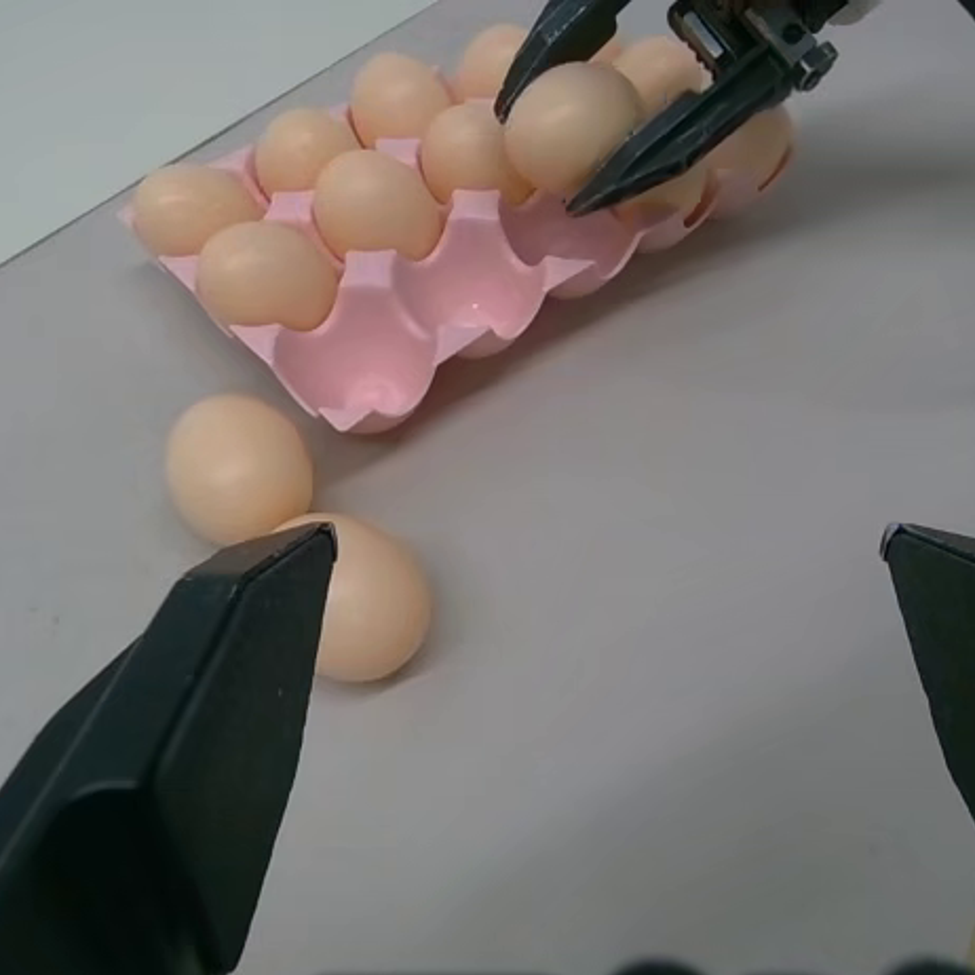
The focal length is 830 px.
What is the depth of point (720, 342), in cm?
29.0
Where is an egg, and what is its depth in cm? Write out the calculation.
Pixel: (570, 121)
Opposite edges: (520, 173), (615, 72)
Apparent size = sqrt((615 - 520)**2 + (173 - 72)**2) = 139 px
True size ~ 4.3 cm
Distance = focal length * true size / apparent size = 830 * 4.3 / 139 = 25.7 cm
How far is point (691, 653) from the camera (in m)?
0.217
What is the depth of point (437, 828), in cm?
19.1
